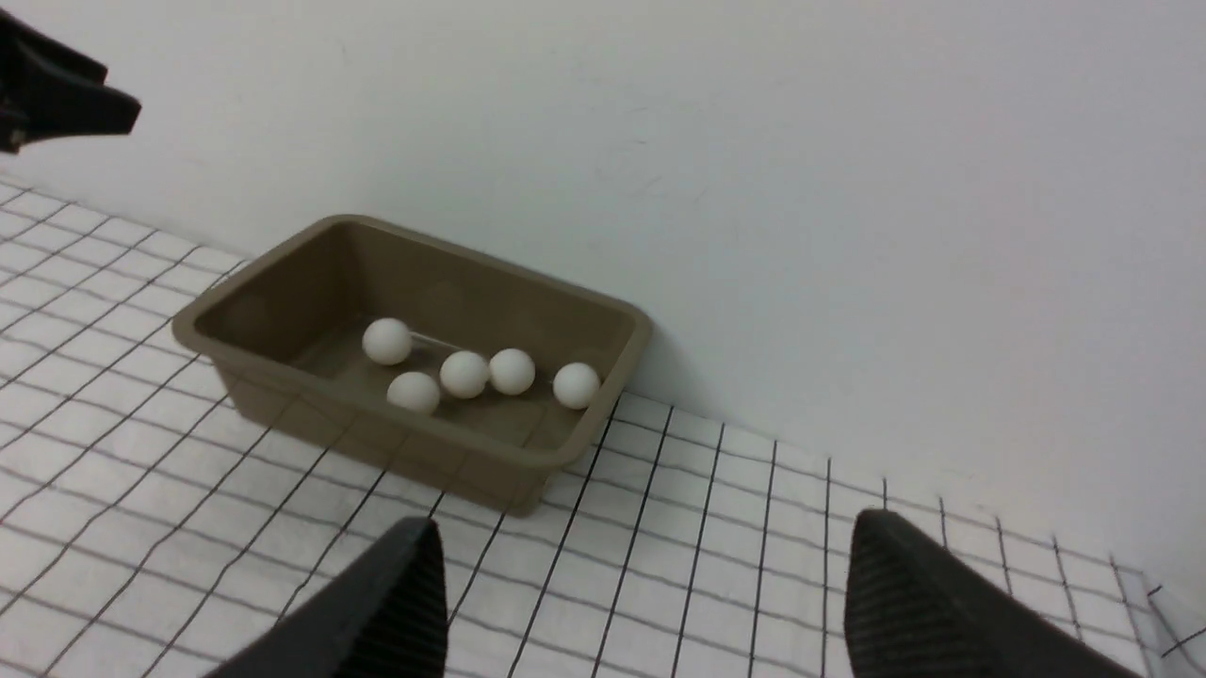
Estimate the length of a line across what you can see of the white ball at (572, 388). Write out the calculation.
Actual span ~ 3.5 cm
Opposite edges: (563, 404), (587, 365)
Span in pixels = sqrt((587 - 563)**2 + (404 - 365)**2) = 46 px
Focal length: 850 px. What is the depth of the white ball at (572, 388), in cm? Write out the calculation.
Distance = focal length * actual span / span in pixels = 850 * 3.5 / 46 = 64.7 cm
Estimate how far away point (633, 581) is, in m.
0.540
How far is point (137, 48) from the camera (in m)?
0.743
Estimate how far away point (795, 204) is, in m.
0.625
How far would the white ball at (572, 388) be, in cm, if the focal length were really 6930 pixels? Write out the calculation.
Distance = focal length * actual span / span in pixels = 6930 * 3.5 / 46 = 527.3 cm
